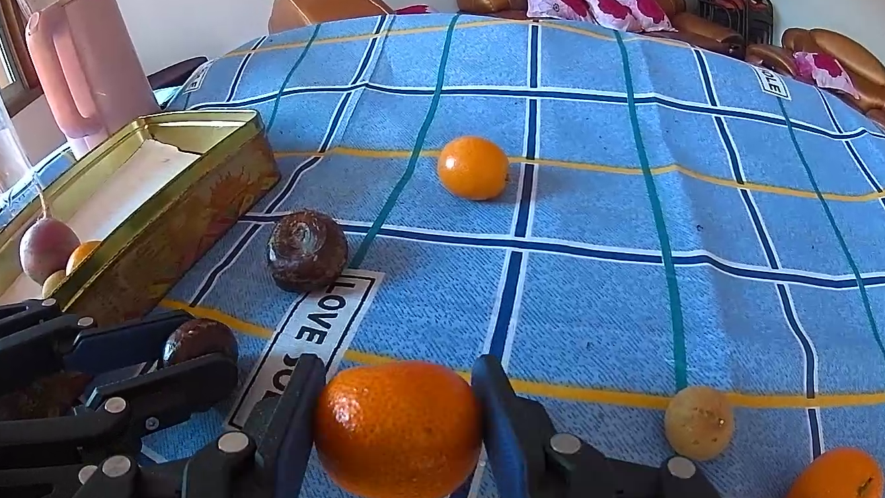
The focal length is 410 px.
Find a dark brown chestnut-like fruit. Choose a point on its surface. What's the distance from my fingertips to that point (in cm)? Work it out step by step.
Where the fingertips would meet: pixel (398, 371), depth: about 12.9 cm
Dark brown chestnut-like fruit: pixel (308, 241), depth: about 18.6 cm
Ahead = object depth - fingertip depth = 18.6 - 12.9 = 5.7 cm
Right of the fingertips: about -4.1 cm
Down from the fingertips: about -4.5 cm
Distance = sqrt(ahead^2 + right^2 + down^2) = sqrt(5.7^2 + (-4.1)^2 + (-4.5)^2) = 8.3 cm
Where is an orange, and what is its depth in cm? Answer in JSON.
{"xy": [396, 429], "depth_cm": 8.7}
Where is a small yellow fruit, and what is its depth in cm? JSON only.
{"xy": [700, 420], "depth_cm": 9.6}
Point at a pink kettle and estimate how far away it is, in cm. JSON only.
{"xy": [87, 65], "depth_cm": 32.0}
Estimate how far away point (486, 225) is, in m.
0.21
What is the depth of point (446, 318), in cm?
16.9
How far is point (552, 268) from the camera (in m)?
0.18
